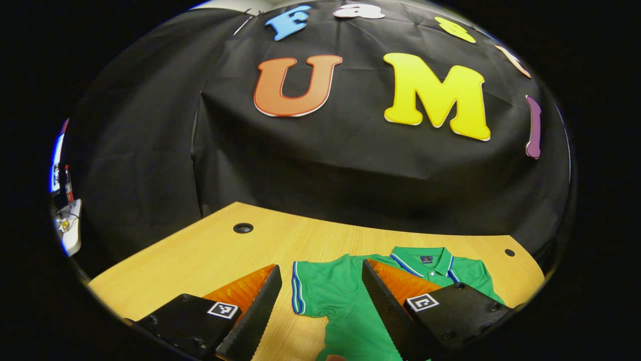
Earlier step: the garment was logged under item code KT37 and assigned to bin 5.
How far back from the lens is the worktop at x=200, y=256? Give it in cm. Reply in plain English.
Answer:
I'd say 22.4 centimeters.
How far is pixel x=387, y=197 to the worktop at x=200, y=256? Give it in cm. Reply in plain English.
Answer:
Looks like 51.2 centimeters.
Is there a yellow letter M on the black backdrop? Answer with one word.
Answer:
Yes
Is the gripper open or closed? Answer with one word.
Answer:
Open
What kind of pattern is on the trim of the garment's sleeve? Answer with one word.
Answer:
Stripes
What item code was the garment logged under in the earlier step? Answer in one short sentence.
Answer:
The garment was logged under item code KT37.
